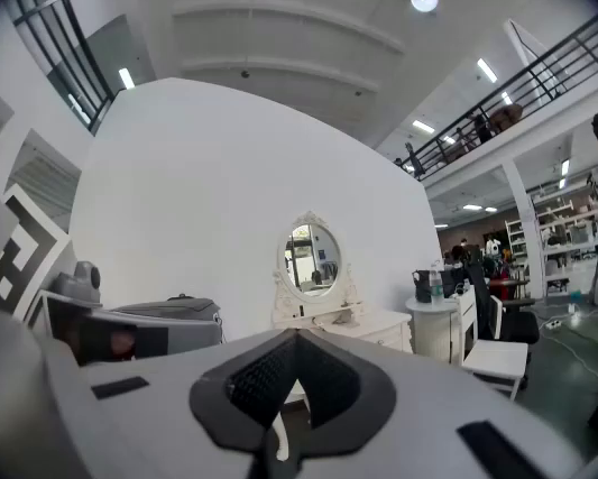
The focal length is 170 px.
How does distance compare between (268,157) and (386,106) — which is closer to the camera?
(268,157)

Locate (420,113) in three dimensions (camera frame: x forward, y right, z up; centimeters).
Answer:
(336.0, 319.6, 336.5)

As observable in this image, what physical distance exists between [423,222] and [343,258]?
46.92 inches

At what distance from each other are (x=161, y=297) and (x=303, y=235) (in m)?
1.082

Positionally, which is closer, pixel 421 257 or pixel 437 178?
pixel 421 257

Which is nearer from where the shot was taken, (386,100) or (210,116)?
(210,116)

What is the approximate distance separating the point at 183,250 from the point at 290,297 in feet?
2.556

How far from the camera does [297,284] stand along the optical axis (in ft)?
3.926

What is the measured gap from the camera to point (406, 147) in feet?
12.738

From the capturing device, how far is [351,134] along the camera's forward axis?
169.28 inches

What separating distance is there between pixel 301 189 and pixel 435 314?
1.352 meters

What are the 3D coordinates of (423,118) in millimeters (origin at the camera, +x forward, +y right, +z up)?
(3474, 3385, 3347)

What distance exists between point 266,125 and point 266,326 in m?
1.651

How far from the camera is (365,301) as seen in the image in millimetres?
1283

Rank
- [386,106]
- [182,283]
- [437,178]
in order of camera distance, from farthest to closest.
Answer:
1. [386,106]
2. [437,178]
3. [182,283]

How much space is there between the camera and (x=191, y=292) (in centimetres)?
92.8

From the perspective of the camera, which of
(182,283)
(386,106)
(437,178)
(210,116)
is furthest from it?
(386,106)

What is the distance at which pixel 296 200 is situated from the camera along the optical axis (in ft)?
4.222

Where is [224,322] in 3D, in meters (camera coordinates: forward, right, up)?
(0.958, -0.475, -0.530)

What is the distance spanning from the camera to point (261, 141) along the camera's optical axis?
1.301m

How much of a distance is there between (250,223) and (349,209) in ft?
2.710

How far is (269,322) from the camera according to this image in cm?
104.9

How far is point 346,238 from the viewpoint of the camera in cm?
134.5
